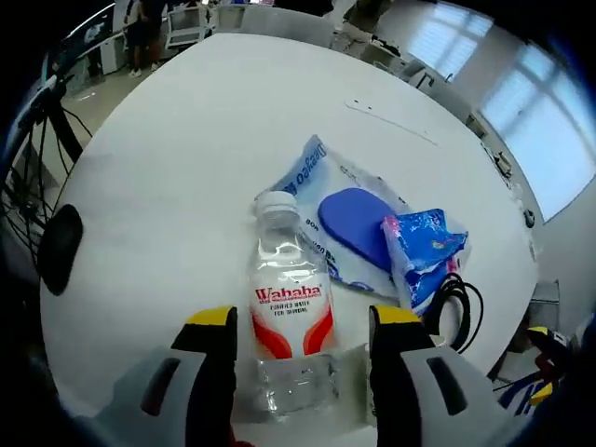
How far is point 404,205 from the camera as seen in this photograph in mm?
219

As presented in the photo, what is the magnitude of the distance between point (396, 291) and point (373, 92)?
1.680ft

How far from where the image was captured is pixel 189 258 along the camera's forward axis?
141 mm

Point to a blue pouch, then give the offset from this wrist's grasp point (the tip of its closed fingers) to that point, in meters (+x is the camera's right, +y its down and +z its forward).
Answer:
[349, 223], offset (0.046, -0.049, 0.060)

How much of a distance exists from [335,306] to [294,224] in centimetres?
8.0

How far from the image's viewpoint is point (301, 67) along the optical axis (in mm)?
386

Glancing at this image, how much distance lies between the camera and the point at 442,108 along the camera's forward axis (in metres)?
0.777

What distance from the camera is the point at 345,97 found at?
352mm

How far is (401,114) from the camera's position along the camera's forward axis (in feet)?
1.374

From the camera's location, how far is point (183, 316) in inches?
4.71

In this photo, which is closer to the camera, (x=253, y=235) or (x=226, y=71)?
(x=253, y=235)

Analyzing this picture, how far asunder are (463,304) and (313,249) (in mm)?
220

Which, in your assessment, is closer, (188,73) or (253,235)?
(253,235)

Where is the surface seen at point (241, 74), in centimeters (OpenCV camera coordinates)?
(-12.5, -29.8, 29.9)

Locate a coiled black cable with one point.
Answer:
(458, 296)

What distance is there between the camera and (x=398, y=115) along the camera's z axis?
0.399 metres

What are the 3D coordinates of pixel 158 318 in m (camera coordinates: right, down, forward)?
(-0.115, 0.076, 0.111)

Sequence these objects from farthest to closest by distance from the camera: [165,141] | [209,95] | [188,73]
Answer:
[188,73] → [209,95] → [165,141]

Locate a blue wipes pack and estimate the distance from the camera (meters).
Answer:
[424, 244], 0.179 meters

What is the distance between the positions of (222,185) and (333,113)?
0.235 metres

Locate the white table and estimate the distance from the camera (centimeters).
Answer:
(186, 158), 18.1 centimeters

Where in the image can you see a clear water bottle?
(289,312)
